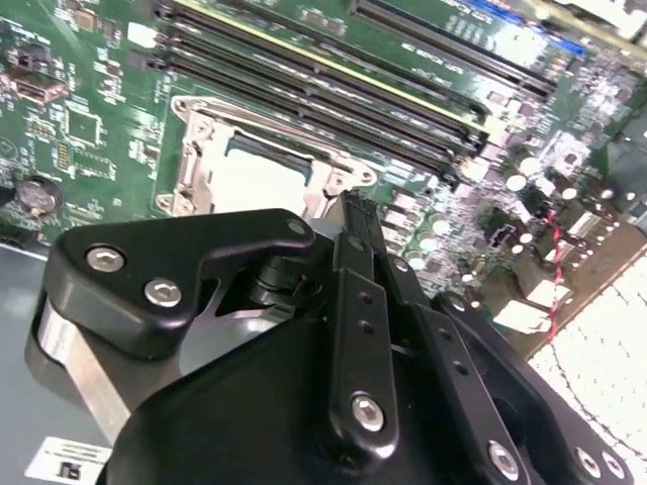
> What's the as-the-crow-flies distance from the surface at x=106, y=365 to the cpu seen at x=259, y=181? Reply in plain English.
Close to 5.4 in.
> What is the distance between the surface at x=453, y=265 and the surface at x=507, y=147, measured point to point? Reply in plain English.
Approximately 2.8 in.
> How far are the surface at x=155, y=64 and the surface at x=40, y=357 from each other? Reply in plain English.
Approximately 5.0 in.
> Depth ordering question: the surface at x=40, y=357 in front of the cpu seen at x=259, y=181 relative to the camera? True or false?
True.
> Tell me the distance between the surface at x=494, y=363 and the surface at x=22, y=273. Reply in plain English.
Estimated: 9.8 in.
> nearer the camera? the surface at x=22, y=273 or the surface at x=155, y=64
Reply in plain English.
Pretty sure it's the surface at x=155, y=64.
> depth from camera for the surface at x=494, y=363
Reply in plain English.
It's about 4.1 in away.
